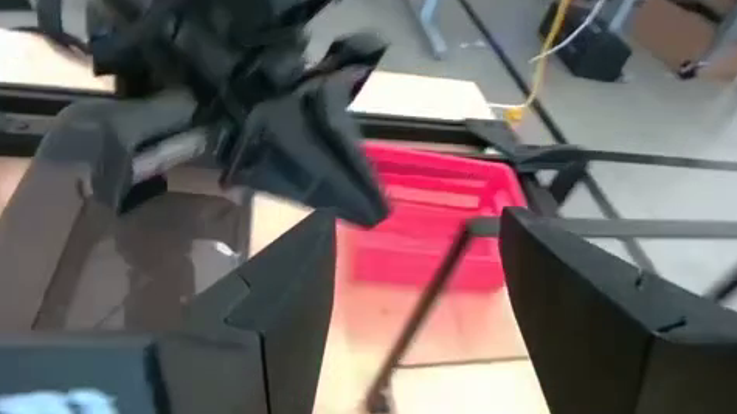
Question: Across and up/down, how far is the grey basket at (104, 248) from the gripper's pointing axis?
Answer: Go 19.7 cm to the left and 13.8 cm down.

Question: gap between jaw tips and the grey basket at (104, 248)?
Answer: roughly 31.7 cm

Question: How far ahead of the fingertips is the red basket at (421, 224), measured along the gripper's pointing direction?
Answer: I'd say 29.3 cm.

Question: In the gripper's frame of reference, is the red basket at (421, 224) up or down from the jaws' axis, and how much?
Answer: The TCP, moving up or down in the gripper frame to center on the red basket at (421, 224), needs to go 16.7 cm down.

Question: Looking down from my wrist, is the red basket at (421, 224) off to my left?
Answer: No.

